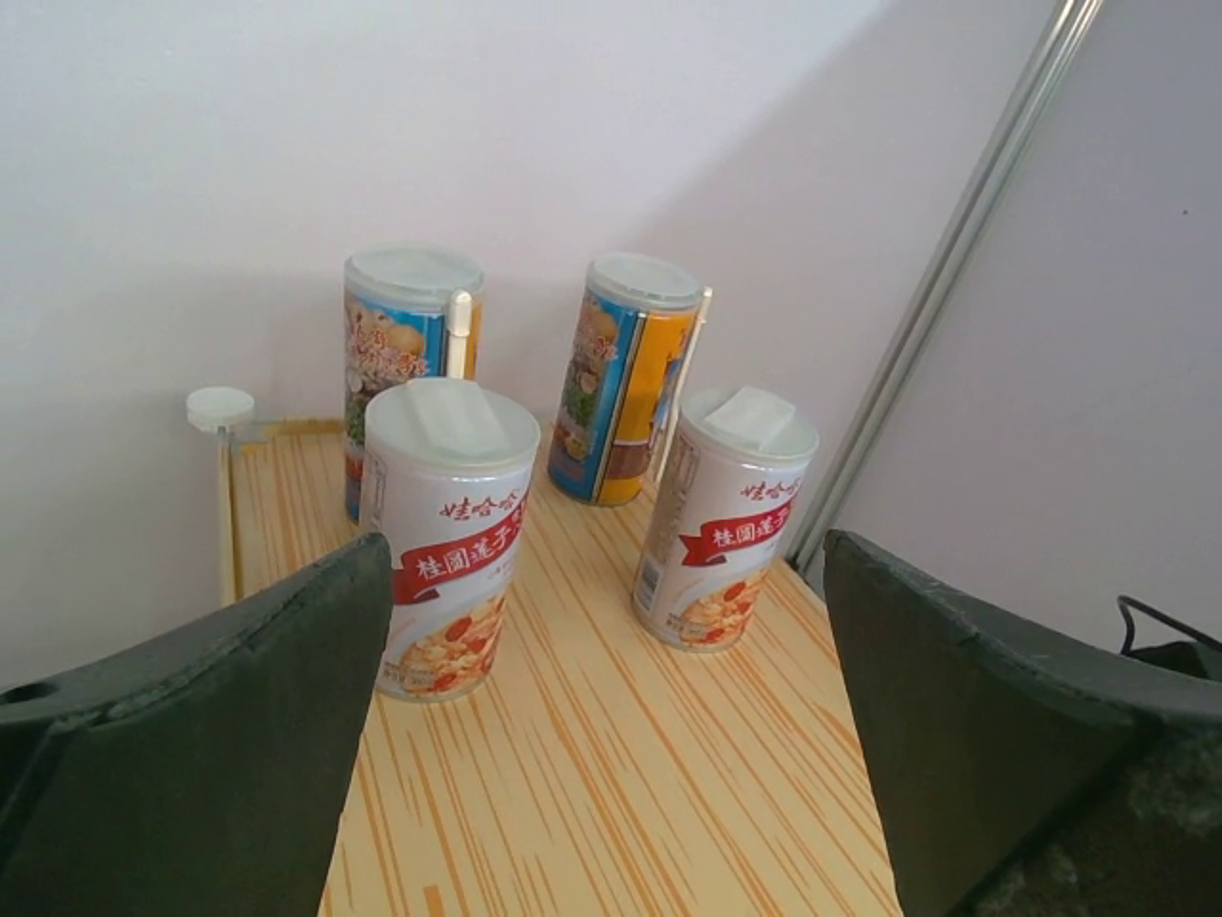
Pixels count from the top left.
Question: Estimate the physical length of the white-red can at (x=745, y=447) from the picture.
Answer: 13.3 centimetres

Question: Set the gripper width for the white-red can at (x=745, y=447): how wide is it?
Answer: 6.1 centimetres

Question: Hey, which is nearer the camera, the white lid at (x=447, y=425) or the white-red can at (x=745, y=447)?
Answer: the white lid

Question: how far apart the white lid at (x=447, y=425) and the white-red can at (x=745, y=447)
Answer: 12.9 centimetres

